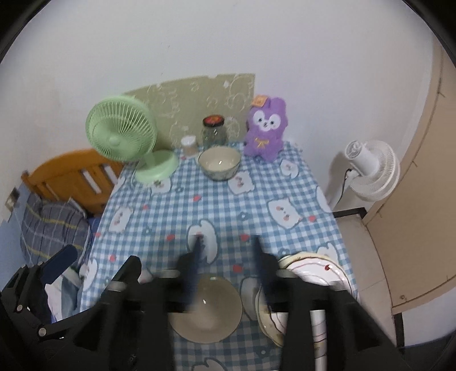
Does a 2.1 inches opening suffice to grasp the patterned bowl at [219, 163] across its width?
No
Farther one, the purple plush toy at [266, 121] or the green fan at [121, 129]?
purple plush toy
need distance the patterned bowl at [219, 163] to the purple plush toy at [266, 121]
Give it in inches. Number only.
8.1
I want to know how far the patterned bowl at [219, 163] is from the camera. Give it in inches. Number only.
21.7
